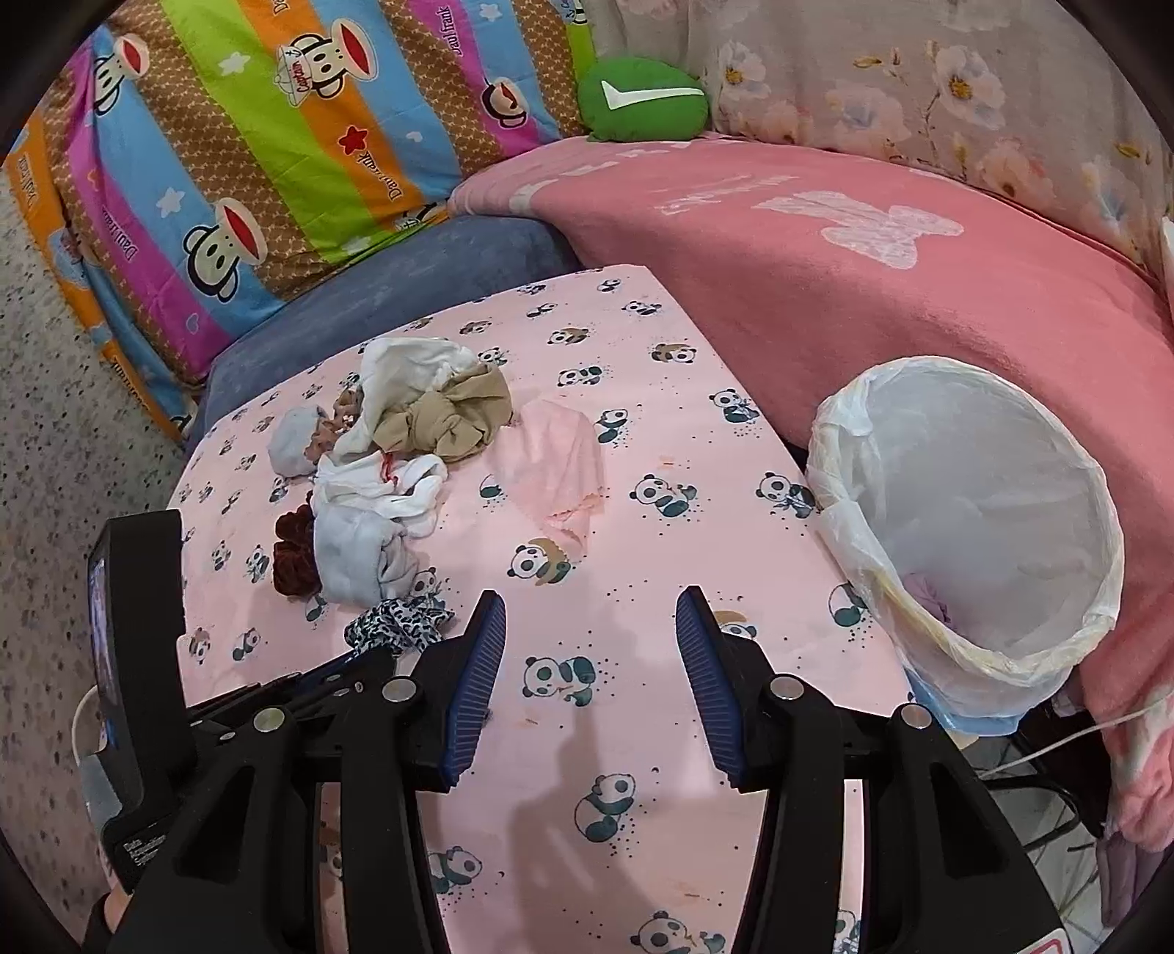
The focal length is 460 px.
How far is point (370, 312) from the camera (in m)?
0.614
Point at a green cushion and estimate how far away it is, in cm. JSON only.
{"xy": [617, 104], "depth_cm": 85.9}
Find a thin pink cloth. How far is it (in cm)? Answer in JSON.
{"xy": [548, 461], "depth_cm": 28.6}
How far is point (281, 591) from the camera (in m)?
0.248
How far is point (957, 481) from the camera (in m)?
0.308
